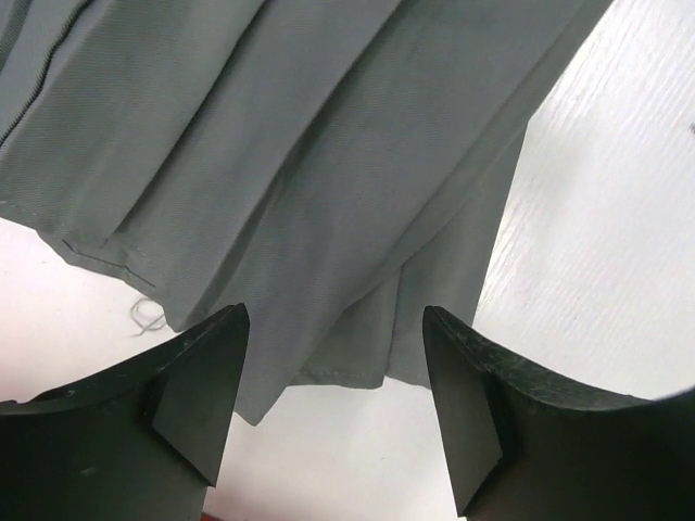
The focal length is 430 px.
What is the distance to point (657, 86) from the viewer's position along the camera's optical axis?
174 millimetres

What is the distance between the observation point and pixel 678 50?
0.557 feet

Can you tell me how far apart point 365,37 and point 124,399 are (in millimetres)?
144

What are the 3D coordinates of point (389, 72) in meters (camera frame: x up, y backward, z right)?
(0.075, -0.164, 0.015)

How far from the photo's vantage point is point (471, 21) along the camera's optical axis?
157 millimetres

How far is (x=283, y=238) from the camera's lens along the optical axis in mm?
186

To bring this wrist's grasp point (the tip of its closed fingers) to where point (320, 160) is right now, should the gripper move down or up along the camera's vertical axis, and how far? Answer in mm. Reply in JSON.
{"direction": "up", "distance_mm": 60}

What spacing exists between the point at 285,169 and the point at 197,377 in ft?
0.331

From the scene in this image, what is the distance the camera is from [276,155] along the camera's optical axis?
0.566 feet

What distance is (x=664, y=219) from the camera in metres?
0.190

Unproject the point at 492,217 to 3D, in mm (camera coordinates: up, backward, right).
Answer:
(22, -193, 65)

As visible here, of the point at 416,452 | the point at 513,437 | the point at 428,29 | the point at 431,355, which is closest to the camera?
the point at 513,437

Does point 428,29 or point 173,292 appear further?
point 173,292

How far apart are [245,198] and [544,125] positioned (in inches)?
5.20

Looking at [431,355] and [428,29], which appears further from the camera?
[428,29]

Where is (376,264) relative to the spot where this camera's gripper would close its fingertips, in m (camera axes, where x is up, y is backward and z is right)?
(0.017, -0.031, 0.017)

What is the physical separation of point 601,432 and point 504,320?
171 mm

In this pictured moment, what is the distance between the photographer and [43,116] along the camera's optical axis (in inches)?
5.95

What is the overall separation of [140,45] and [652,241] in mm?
229

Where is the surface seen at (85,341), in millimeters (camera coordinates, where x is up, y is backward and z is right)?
(-42, -236, -149)

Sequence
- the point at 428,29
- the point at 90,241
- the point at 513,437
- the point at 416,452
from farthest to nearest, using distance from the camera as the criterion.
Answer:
the point at 416,452 → the point at 90,241 → the point at 428,29 → the point at 513,437

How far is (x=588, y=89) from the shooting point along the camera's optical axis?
17.7cm

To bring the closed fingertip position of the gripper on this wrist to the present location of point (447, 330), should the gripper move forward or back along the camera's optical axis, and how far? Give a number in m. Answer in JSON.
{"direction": "back", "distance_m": 0.036}

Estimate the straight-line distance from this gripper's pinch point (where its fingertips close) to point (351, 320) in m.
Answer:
0.059

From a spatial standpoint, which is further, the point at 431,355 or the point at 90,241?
the point at 90,241

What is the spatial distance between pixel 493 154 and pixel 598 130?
0.166 ft

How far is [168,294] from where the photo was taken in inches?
8.05
